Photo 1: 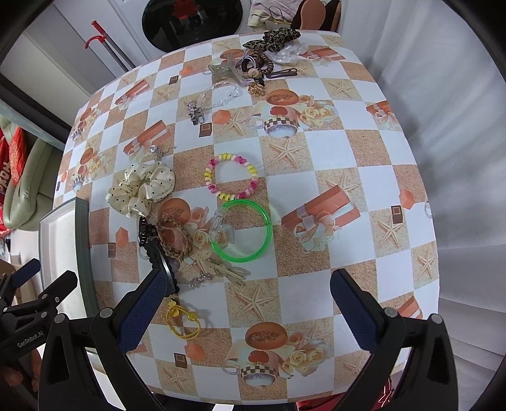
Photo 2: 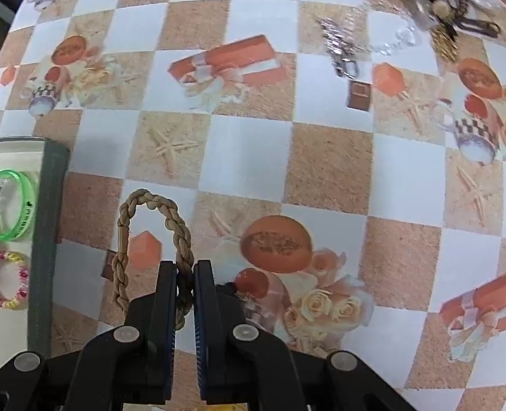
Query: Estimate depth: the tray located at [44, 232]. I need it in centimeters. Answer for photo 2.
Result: I'd say 24.2 cm.
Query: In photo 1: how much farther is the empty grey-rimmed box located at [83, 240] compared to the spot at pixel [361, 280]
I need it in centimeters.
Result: 4.4 cm.
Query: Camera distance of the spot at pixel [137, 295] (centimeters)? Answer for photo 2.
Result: 24.6 cm or so.
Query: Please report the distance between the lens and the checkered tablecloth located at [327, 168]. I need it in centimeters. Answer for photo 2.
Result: It's 24.1 cm away.
